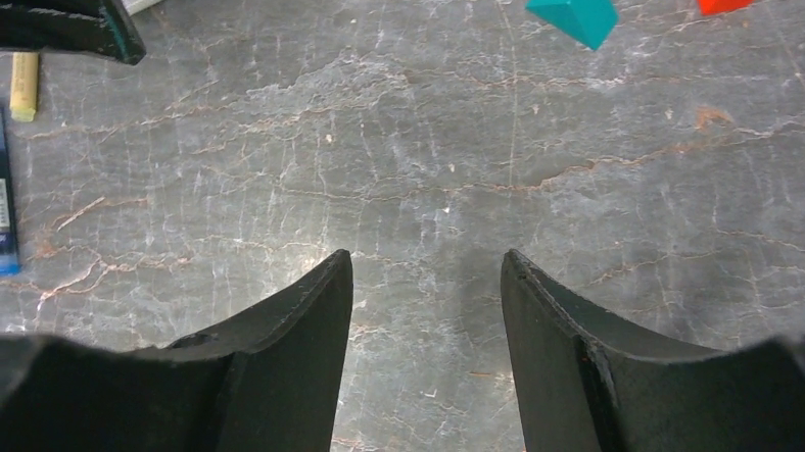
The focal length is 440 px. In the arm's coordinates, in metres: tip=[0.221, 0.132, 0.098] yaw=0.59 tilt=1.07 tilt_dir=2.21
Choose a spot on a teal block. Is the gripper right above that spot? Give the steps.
Teal block: pixel (569, 2)
Spot straight below the gripper: (443, 270)
Gap right in the image ~ 0.069 m
Gap up in the image ~ 0.138 m
Image right, in the arm's axes = (cos(yaw), sin(yaw)) = (cos(0.59), sin(0.59)) = (0.831, 0.556)
Image up, in the arm's axes = (-sin(yaw), cos(yaw)) = (-0.556, 0.831)
Move = gap right * image right + gap up * image up = 0.069 * (0.831, 0.556) + 0.138 * (-0.556, 0.831) = (-0.019, 0.153) m
New position = tip + move = (0.221, 0.132) + (-0.019, 0.153) = (0.202, 0.285) m
Length of the move = sqrt((-0.019)**2 + 0.153**2) = 0.154 m
Lined up (within 0.02 m)? 0.154 >= 0.02, so no
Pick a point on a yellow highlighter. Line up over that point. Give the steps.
Yellow highlighter: pixel (28, 68)
Spot straight below the gripper: (443, 270)
Gap right in the image ~ -0.254 m
Gap up in the image ~ 0.122 m
Image right, in the arm's axes = (cos(yaw), sin(yaw)) = (cos(0.59), sin(0.59)) = (0.831, 0.556)
Image up, in the arm's axes = (-sin(yaw), cos(yaw)) = (-0.556, 0.831)
Move = gap right * image right + gap up * image up = -0.254 * (0.831, 0.556) + 0.122 * (-0.556, 0.831) = (-0.279, -0.040) m
New position = tip + move = (0.221, 0.132) + (-0.279, -0.040) = (-0.058, 0.092) m
Length of the move = sqrt((-0.279)**2 + (-0.040)**2) = 0.282 m
Lined up already (within 0.02 m)? 0.282 >= 0.02, so no
